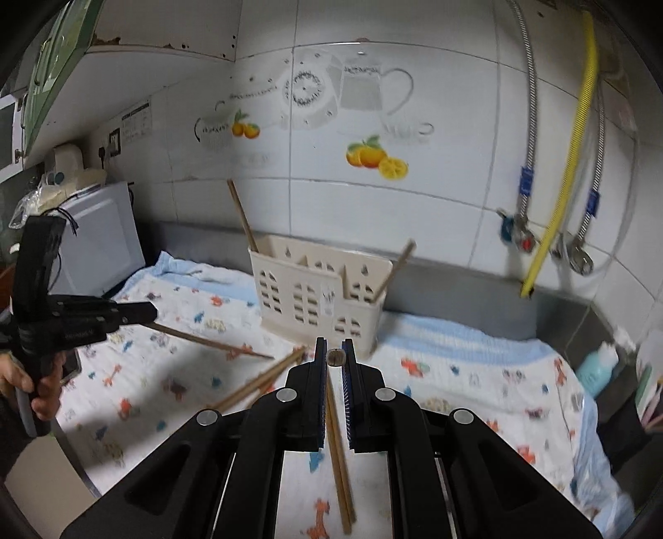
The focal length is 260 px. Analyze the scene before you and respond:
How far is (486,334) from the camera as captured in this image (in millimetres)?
421

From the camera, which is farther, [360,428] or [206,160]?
[206,160]

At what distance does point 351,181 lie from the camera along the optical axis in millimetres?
397

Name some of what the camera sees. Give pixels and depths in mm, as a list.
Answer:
- printed cloth [476, 373]: 341 mm

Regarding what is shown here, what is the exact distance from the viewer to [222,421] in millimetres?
67

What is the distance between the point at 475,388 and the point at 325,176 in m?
0.416

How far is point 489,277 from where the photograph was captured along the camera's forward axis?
38.1 centimetres

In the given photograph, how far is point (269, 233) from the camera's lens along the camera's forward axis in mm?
493

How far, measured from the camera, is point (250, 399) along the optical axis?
30.2 centimetres

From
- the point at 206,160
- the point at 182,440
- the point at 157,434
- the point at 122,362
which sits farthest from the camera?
the point at 206,160

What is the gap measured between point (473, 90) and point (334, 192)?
0.295 m

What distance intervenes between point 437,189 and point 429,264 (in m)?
0.126

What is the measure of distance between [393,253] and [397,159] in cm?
16.2

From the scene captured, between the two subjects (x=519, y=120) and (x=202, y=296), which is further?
(x=202, y=296)

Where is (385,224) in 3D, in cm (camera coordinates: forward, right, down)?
(41.5, 9.2, -9.6)

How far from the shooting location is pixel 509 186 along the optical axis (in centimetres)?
31.0

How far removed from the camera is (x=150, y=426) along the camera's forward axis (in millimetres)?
237

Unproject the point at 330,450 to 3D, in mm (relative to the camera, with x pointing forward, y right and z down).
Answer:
(247, -1, 193)
